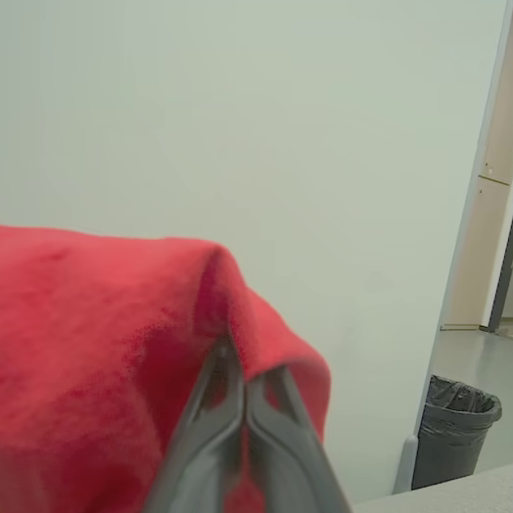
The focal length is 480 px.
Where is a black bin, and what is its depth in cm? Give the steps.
Pixel: (454, 428)
Edge pixels: (418, 431), (482, 447)
Apparent size = √((482 - 418)² + (447 - 431)²) = 66 px
Actual size ≈ 16.1 cm
Distance = focal length · actual size / apparent size = 480 · 16.1 / 66 = 117.1 cm
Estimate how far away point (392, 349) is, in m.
1.008
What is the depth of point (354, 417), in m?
0.996
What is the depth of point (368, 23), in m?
0.797
